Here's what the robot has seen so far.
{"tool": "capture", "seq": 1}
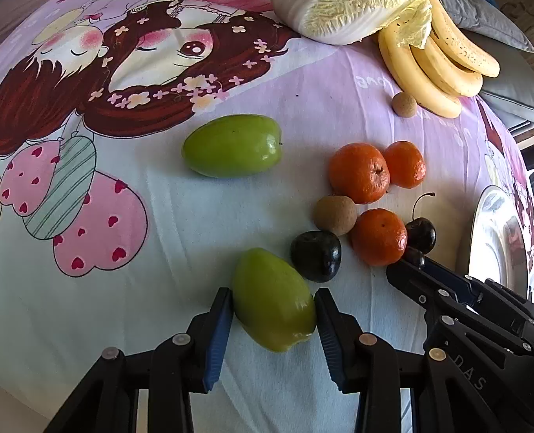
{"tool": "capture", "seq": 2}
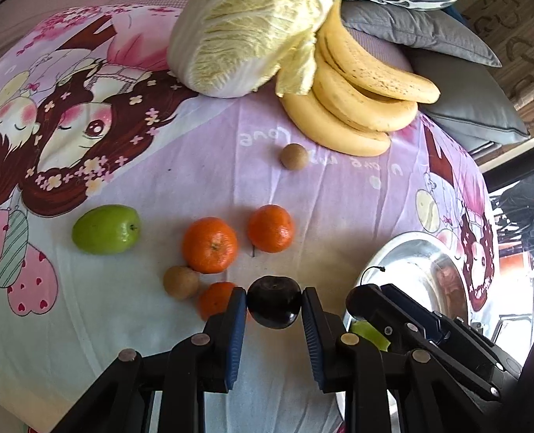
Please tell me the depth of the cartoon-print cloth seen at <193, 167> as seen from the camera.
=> In this image, the depth of the cartoon-print cloth seen at <193, 167> is roughly 19.3 cm.
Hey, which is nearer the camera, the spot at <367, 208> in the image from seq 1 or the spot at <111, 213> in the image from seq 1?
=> Comparing how far the spot at <367, 208> in the image from seq 1 and the spot at <111, 213> in the image from seq 1 are from the camera, the nearer is the spot at <111, 213> in the image from seq 1.
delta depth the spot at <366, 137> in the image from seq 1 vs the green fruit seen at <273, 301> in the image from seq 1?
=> The spot at <366, 137> in the image from seq 1 is farther from the camera than the green fruit seen at <273, 301> in the image from seq 1 by 6.8 cm.
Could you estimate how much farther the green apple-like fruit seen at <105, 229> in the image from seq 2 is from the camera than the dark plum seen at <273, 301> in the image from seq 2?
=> Behind the dark plum seen at <273, 301> in the image from seq 2, at a greater camera distance, sits the green apple-like fruit seen at <105, 229> in the image from seq 2, by 2.4 cm.
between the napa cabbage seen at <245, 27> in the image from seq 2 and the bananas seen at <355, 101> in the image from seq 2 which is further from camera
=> Between the bananas seen at <355, 101> in the image from seq 2 and the napa cabbage seen at <245, 27> in the image from seq 2, the one that lies farther from the camera is the bananas.
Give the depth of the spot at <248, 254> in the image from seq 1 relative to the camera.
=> The spot at <248, 254> in the image from seq 1 sits 11.7 cm from the camera.
